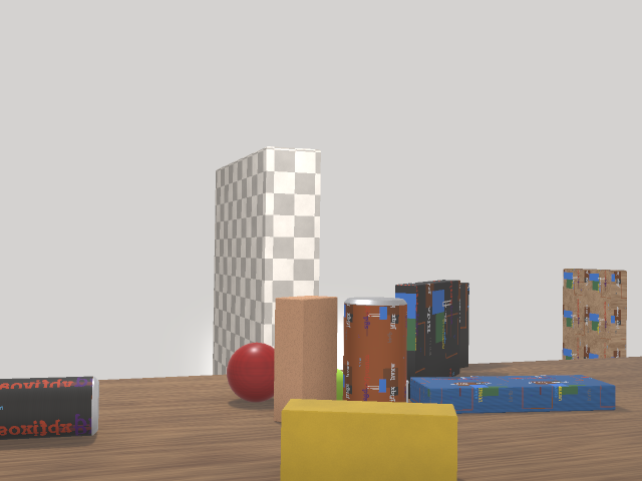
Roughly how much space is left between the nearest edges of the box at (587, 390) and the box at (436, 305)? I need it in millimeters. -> 9
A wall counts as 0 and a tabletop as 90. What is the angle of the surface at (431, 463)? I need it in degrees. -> 0
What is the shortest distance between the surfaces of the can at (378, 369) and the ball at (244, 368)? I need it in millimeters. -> 78
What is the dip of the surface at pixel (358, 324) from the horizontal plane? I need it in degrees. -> 90
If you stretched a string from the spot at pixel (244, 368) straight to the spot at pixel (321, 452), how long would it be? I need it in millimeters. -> 293
